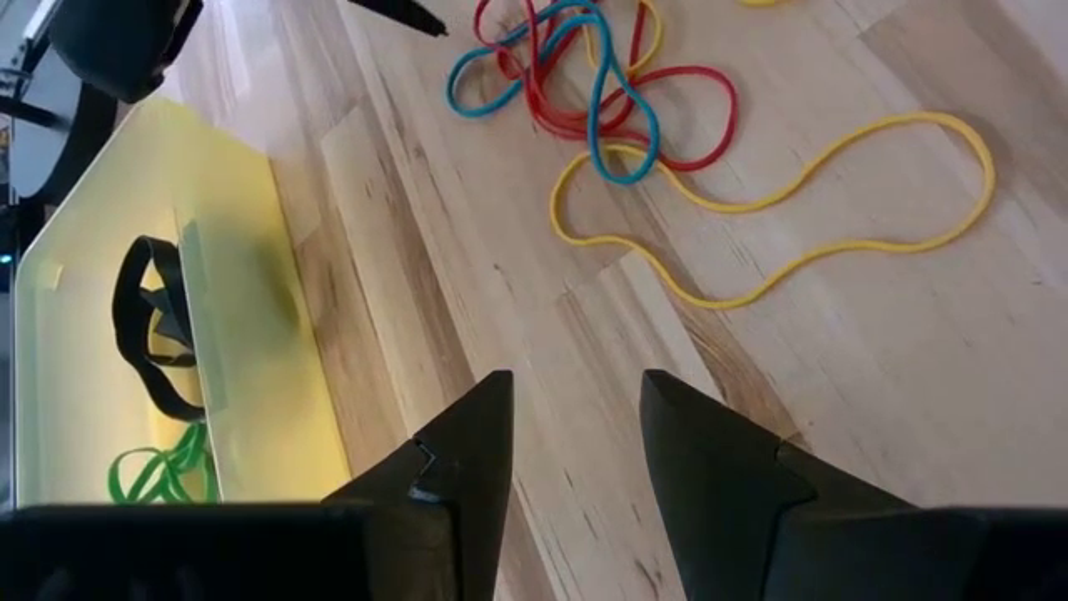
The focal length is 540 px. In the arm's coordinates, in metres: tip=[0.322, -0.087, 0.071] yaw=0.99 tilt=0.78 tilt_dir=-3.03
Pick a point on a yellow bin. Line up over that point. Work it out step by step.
Yellow bin: pixel (176, 184)
Spot straight below the gripper: (692, 409)
Gap right in the image ~ -0.220 m
Gap up in the image ~ 0.107 m
Image right, in the arm's axes = (cos(yaw), sin(yaw)) = (cos(0.99), sin(0.99)) = (0.549, 0.836)
Image up, in the arm's axes = (-sin(yaw), cos(yaw)) = (-0.836, 0.549)
Move = gap right * image right + gap up * image up = -0.220 * (0.549, 0.836) + 0.107 * (-0.836, 0.549) = (-0.210, -0.125) m
Goal = tip + move = (0.322, -0.087) + (-0.210, -0.125) = (0.112, -0.212) m
Length of the move = sqrt((-0.210)**2 + (-0.125)**2) = 0.244 m
Lined up before moving (within 0.02 m)? 0.244 >= 0.02, so no
